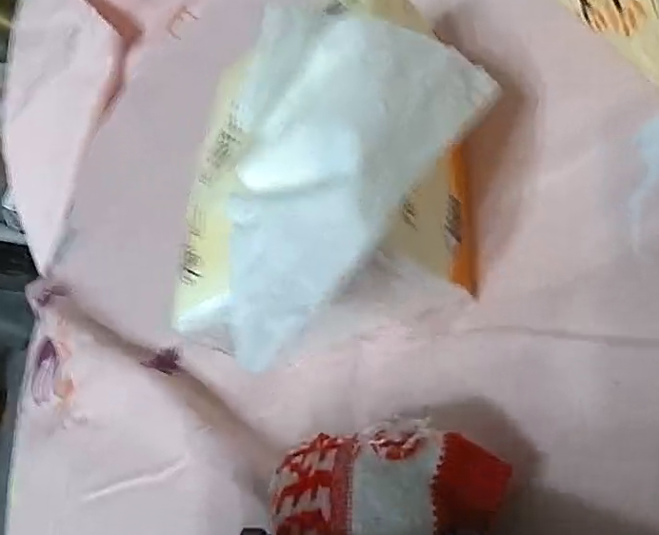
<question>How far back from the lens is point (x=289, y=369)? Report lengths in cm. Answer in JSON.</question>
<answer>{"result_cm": 21.3}</answer>
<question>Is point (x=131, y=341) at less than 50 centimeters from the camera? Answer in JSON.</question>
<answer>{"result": true}</answer>
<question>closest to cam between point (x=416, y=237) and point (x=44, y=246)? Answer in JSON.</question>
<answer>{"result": "point (x=416, y=237)"}</answer>
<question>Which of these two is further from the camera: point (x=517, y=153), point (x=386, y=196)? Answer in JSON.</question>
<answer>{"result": "point (x=517, y=153)"}</answer>
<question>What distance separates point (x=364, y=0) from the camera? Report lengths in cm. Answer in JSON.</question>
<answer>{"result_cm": 18.6}</answer>
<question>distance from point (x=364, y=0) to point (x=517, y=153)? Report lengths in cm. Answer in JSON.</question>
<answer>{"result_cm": 7.3}</answer>
